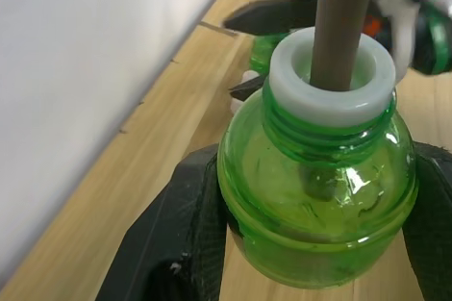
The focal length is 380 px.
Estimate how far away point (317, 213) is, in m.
0.07
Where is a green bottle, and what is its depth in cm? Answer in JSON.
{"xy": [316, 177], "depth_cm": 6.8}
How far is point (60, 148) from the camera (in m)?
0.23
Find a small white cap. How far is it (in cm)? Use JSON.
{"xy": [336, 110], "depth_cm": 6.0}
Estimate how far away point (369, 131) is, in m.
0.07
